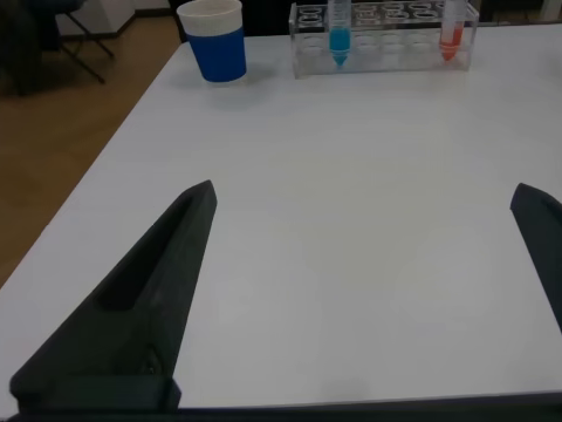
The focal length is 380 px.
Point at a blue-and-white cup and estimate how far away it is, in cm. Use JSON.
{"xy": [221, 42], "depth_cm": 45.6}
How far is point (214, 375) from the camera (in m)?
0.218
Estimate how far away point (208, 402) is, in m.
0.207
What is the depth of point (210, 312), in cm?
24.8
